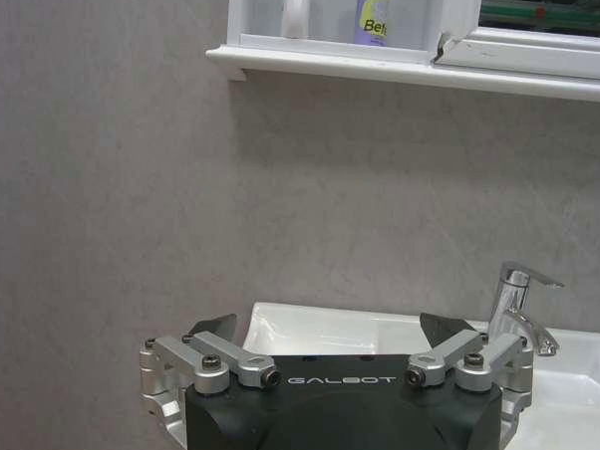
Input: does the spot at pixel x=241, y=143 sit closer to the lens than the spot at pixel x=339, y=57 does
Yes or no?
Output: no
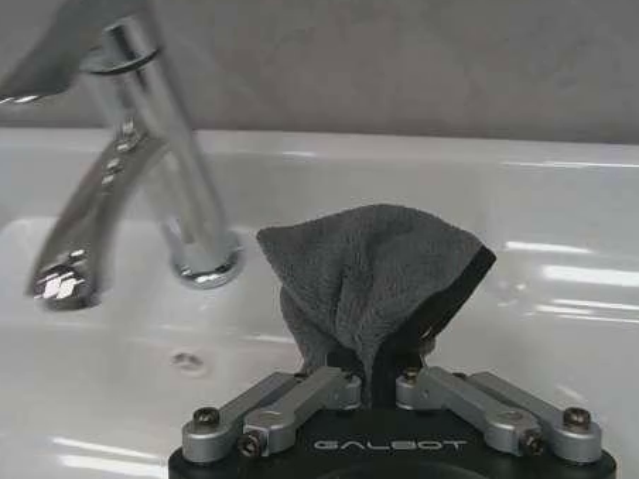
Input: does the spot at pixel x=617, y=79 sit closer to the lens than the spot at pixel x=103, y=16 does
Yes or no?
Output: no
